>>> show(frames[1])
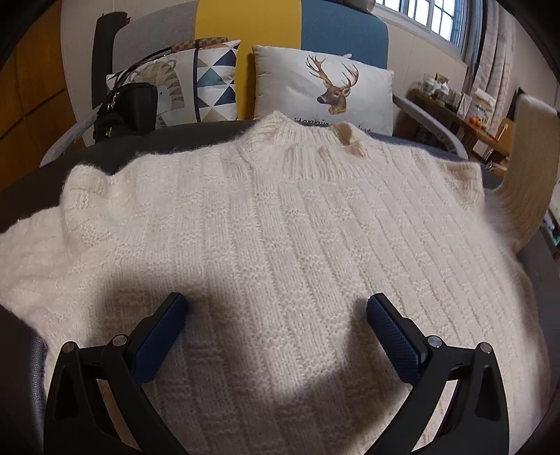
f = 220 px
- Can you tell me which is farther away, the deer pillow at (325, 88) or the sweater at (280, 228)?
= deer pillow
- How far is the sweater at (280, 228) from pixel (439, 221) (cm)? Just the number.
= 16.1
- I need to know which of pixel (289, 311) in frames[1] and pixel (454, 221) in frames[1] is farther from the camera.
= pixel (454, 221) in frames[1]
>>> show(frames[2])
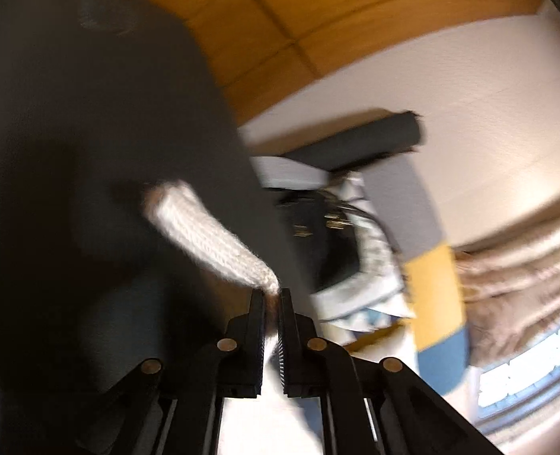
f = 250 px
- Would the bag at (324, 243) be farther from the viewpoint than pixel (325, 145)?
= No.
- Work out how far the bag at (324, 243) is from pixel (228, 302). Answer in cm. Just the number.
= 43.2
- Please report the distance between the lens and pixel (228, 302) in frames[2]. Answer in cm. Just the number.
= 22.1
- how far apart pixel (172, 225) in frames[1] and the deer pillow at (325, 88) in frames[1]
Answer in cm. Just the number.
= 63.3
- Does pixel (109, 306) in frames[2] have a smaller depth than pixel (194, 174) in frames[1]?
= Yes.
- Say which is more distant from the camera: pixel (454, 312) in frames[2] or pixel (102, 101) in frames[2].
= pixel (454, 312) in frames[2]
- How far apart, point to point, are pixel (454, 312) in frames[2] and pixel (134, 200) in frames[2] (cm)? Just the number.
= 106.3
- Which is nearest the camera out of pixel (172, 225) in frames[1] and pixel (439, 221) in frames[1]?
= pixel (172, 225) in frames[1]
